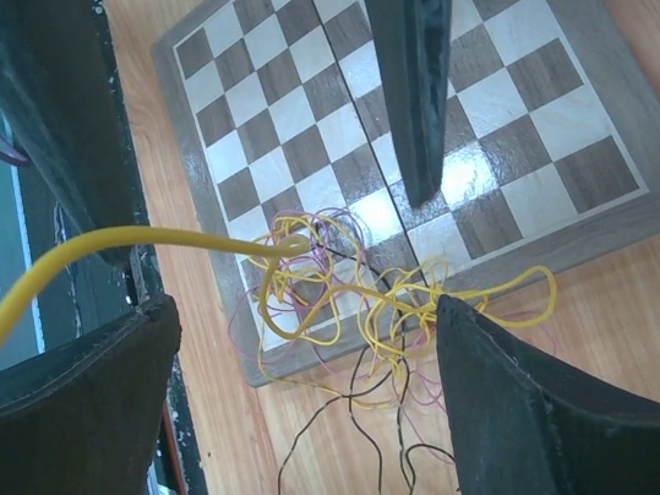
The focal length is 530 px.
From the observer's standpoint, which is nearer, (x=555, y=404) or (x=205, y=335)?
(x=555, y=404)

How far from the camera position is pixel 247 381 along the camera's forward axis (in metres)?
0.359

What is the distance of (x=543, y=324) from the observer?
0.978 ft

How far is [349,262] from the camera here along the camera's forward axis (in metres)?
0.328

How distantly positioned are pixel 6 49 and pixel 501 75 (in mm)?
267

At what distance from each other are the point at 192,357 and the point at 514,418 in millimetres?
363

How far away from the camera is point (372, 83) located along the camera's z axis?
0.330 metres

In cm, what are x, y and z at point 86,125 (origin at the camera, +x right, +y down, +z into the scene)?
(-4.7, -2.4, 10.0)

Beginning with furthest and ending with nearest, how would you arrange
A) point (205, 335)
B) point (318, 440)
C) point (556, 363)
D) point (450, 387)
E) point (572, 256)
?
point (205, 335) > point (318, 440) > point (572, 256) > point (450, 387) > point (556, 363)

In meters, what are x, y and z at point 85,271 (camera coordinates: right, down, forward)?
(-0.225, 0.022, 0.478)

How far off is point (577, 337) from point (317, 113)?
8.19 inches

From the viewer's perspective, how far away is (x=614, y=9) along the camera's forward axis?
29.3cm

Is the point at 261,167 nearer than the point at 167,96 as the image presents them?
Yes

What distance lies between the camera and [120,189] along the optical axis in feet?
0.364

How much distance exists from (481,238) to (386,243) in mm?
56

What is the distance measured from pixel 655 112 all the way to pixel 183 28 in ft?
1.095

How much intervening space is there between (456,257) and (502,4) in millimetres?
146

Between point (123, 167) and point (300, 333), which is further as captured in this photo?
point (300, 333)

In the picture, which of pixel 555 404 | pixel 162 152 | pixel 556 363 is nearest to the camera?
pixel 555 404

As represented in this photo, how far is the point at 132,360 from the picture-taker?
0.376 feet

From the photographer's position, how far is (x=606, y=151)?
10.52 inches

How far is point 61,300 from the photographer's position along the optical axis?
485mm

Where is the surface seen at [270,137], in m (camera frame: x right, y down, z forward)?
(-0.042, -0.076, 0.365)
